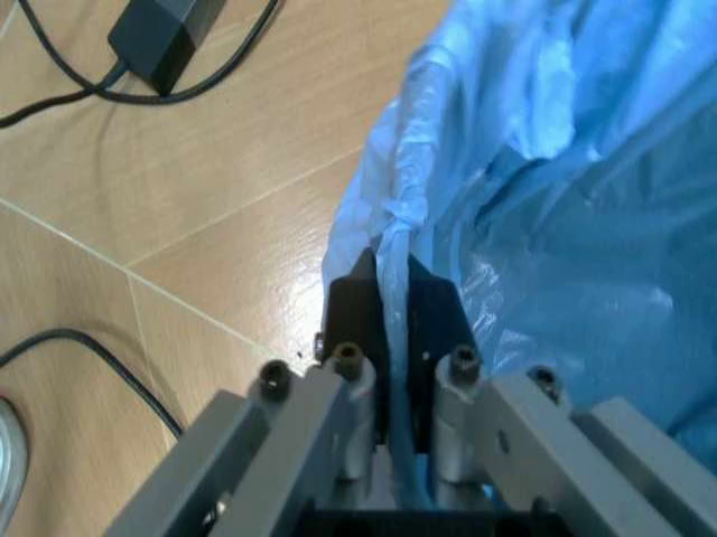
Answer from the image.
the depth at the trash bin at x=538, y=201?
0.236 m.
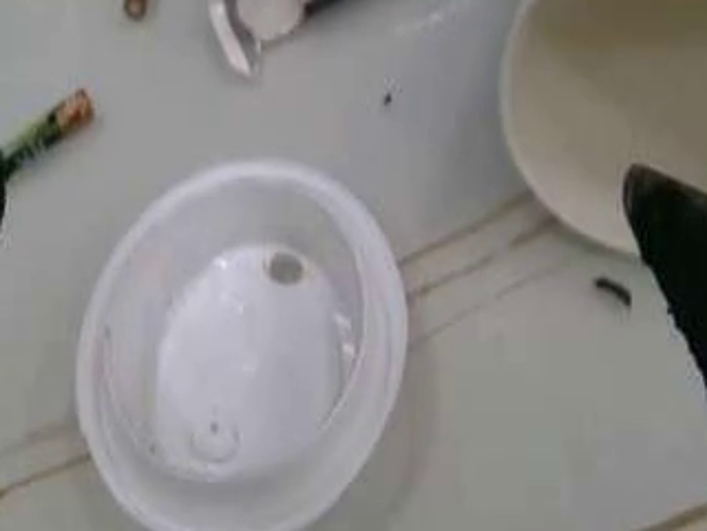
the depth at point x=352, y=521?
0.196 m.
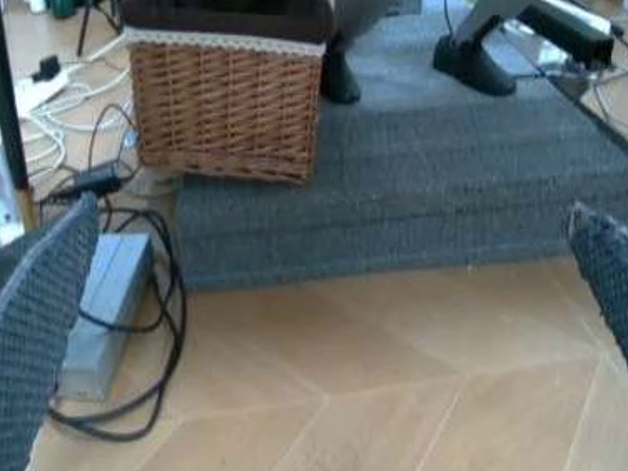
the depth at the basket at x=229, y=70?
0.807 m.
